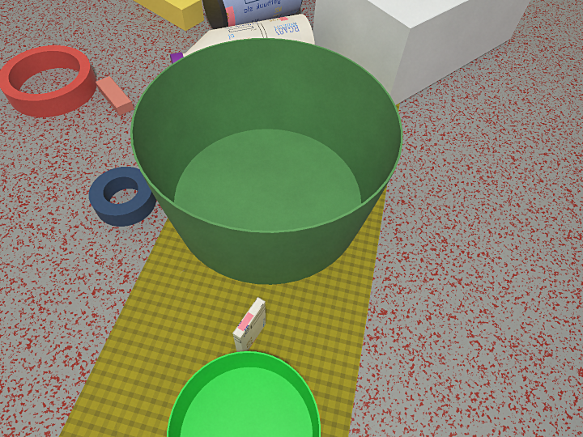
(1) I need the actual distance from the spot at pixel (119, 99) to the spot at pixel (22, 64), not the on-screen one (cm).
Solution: 12.9
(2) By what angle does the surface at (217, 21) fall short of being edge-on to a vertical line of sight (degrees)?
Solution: 0
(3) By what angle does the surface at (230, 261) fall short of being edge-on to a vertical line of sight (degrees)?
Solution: 7
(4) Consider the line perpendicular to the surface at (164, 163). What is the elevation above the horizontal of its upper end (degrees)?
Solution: 7
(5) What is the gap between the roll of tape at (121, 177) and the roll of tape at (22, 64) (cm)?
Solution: 12.2
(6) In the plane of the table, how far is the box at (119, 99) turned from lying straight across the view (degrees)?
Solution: 51
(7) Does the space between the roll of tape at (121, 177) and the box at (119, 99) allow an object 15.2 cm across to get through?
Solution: no
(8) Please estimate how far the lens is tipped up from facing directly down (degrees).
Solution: 33
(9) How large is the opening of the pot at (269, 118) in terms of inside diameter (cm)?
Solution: 20.7
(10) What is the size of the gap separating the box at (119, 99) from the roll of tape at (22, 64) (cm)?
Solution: 0.4
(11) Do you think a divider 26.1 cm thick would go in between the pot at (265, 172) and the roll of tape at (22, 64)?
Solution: no
